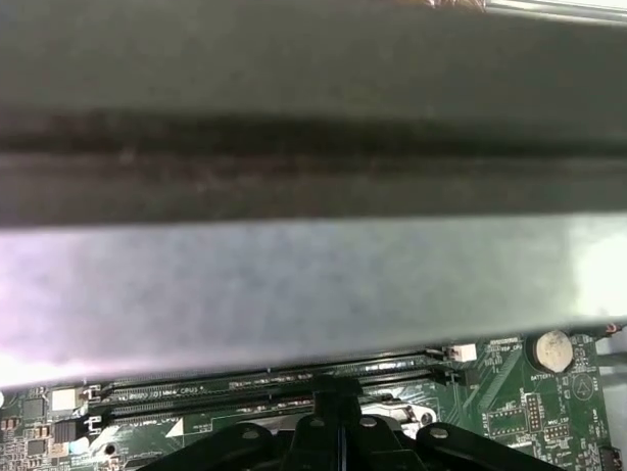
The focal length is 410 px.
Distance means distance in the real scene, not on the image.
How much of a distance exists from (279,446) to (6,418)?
0.111 metres

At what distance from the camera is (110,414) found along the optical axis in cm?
14.7

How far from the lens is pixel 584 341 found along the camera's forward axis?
0.200 meters

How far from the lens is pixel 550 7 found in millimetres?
258

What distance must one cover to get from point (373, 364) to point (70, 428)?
0.112 m

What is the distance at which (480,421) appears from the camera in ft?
0.596

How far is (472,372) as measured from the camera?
0.165 metres

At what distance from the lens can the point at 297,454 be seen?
86 millimetres

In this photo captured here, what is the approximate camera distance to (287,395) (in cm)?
16.3

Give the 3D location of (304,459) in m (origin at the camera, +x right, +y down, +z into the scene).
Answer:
(-0.002, 0.047, 0.084)

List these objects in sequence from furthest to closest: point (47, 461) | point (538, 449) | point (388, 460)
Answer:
point (538, 449)
point (47, 461)
point (388, 460)

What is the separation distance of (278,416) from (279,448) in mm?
65

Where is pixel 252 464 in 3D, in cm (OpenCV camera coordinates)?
(-1.4, 5.4, 9.4)

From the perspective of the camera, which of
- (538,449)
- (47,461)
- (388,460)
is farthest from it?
(538,449)

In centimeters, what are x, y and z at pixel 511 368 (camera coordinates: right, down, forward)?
(9.3, 6.2, 18.9)

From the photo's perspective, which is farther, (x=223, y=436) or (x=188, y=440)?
(x=188, y=440)

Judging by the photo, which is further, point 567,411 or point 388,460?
point 567,411

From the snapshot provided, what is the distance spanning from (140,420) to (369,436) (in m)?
0.097

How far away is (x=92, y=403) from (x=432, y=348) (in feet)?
0.440

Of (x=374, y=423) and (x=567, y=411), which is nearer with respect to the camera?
(x=374, y=423)

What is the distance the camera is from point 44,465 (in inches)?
5.58

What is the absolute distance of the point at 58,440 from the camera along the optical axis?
0.130 metres

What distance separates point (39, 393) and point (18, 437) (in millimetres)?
16
